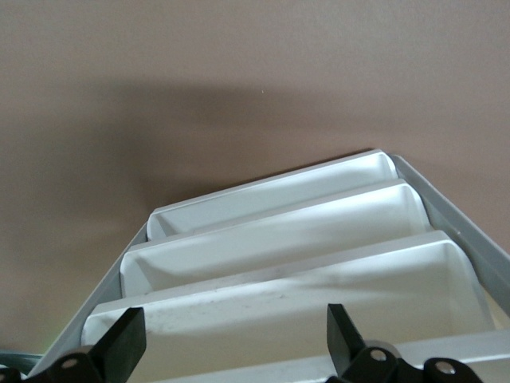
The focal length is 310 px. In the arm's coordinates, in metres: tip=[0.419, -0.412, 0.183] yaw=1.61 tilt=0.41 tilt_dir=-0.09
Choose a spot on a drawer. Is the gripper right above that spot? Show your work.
Drawer: at (279, 290)
Spot straight below the gripper: (256, 170)
Error right in the image ≈ 0.022 m
Error up in the image ≈ -0.018 m
Image right, in the arm's axes = (cos(yaw), sin(yaw)) = (cos(1.61), sin(1.61)) = (-0.039, 0.999)
Image up, in the arm's axes = (-sin(yaw), cos(yaw)) = (-0.999, -0.039)
Move = error right · image right + error up · image up = 0.022 · (-0.039, 0.999) + (-0.018) · (-0.999, -0.039) = (0.017, 0.023) m
Target = tip + move = (0.419, -0.412) + (0.017, 0.023) = (0.436, -0.389) m
Length of the move = √(0.017² + 0.023²) = 0.029 m
Lined up (within 0.02 m)? 0.029 ≥ 0.02, so no
